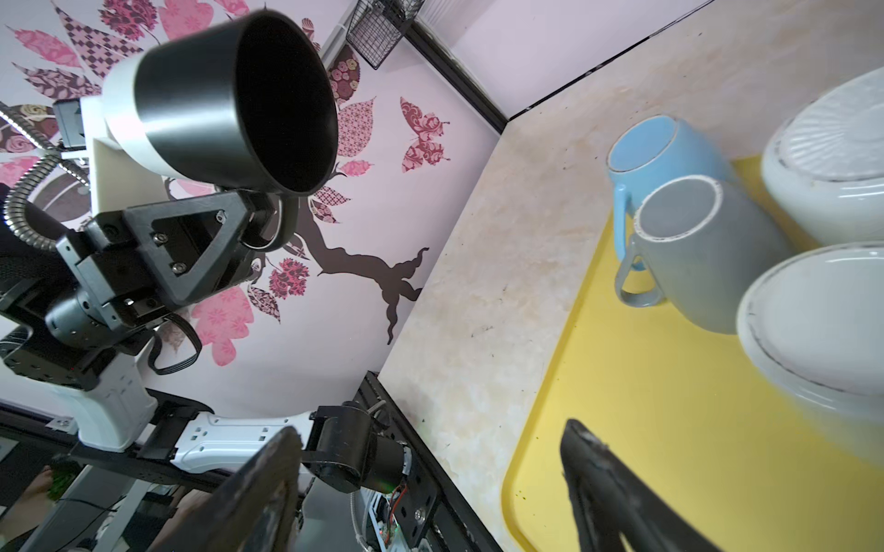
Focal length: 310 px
To focus on the handle @ (x=649, y=297) instead of the grey mug @ (x=707, y=240), should a photographer set the lens nearer or farther? -> farther
Should an alarm that triggers when the handle @ (x=649, y=297) is left of the gripper in the camera view stay silent? -> yes
If grasping right here misses the grey mug @ (x=707, y=240), was the gripper too far to the right or left in the camera view? -> left
To tap the handle @ (x=649, y=297) on the edge farthest from the gripper, which edge should the gripper aim for, right or left as seen by the camera? -> right
